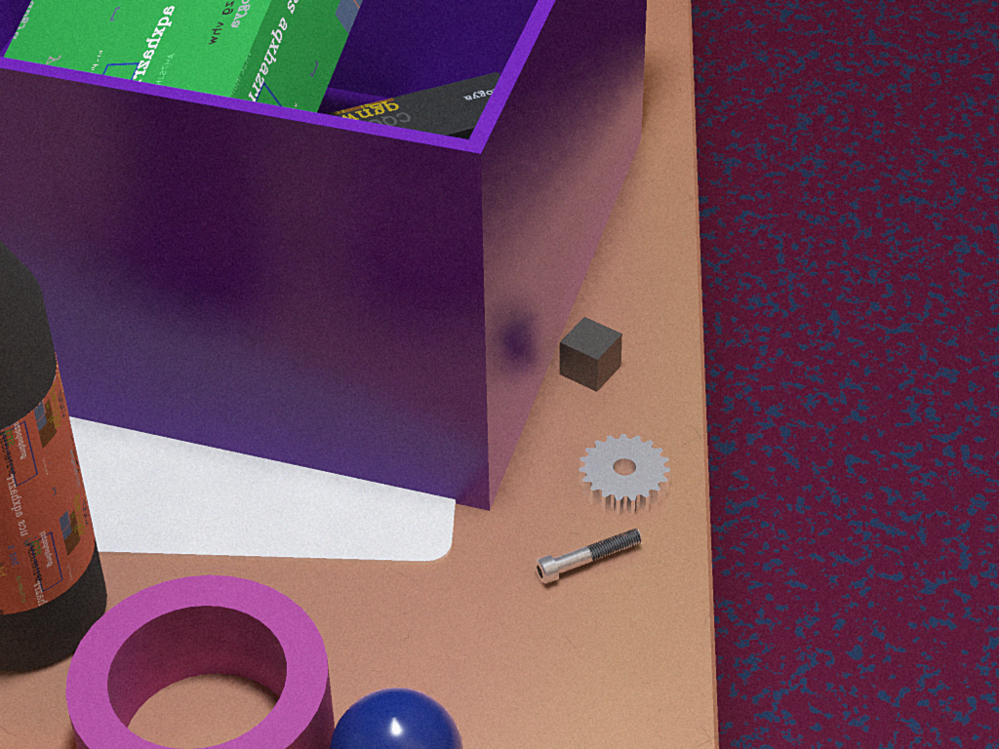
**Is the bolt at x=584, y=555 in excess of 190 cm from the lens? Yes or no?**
No

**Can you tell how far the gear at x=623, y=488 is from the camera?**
104.6 cm

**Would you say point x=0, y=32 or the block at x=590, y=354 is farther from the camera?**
Point x=0, y=32

